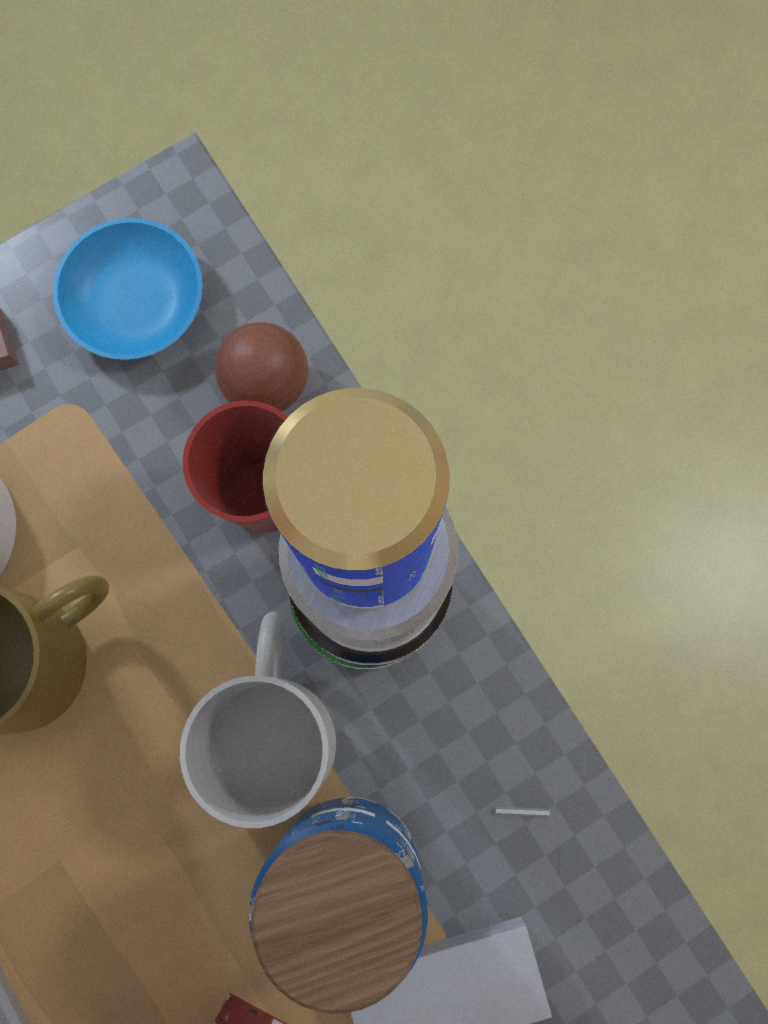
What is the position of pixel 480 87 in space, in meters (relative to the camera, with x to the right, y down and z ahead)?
(0.146, -0.641, 1.556)

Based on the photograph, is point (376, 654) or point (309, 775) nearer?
point (376, 654)

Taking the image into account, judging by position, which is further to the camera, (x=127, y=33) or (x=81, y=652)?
(x=127, y=33)

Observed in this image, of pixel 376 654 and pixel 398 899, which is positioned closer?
pixel 398 899

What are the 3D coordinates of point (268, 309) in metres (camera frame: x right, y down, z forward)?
(-0.075, -0.131, 0.665)

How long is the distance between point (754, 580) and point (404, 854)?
3.502ft

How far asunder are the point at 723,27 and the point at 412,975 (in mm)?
1499

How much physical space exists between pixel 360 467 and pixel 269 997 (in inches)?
16.69

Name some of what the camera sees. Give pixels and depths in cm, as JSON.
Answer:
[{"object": "cup", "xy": [232, 462], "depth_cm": 61.9}, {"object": "ball", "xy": [261, 365], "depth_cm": 60.0}]

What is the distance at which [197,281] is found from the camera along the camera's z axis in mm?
646

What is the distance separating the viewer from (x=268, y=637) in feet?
1.830

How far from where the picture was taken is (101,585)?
1.897 feet

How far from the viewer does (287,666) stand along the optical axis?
0.625 metres

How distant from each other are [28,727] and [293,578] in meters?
0.258

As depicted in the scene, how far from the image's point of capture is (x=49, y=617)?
1.902 ft

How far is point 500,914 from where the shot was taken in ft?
1.966

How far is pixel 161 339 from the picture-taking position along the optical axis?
650 mm

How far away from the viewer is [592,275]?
1502 millimetres
